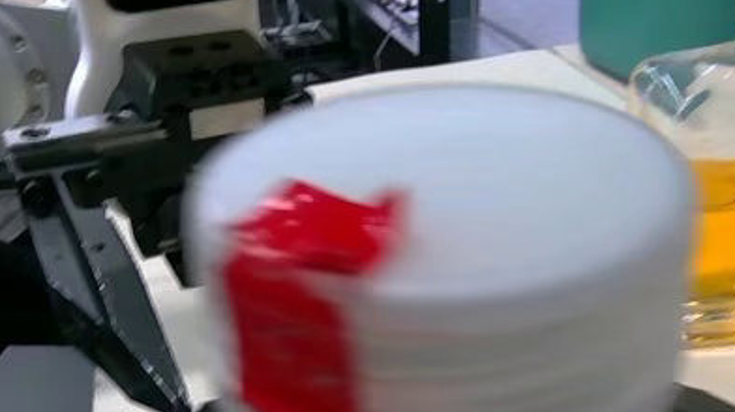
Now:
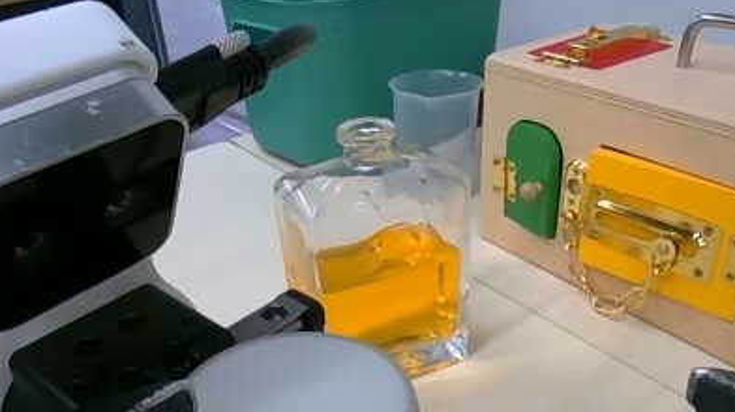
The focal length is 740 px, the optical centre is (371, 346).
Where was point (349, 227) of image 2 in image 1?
[723, 135]
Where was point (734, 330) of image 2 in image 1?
out of view
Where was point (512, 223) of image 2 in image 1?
out of view
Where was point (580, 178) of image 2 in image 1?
out of view
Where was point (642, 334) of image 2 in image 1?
out of view
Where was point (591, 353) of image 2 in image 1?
out of view
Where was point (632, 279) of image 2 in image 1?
out of view
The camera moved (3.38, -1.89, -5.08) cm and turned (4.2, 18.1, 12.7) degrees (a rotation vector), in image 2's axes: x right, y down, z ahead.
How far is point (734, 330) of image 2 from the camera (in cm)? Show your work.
In image 1: out of view, so can't triangulate
Depth by eye ≈ 39.1 cm
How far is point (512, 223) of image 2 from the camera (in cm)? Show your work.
In image 1: out of view, so can't triangulate
Depth by eye ≈ 51.1 cm
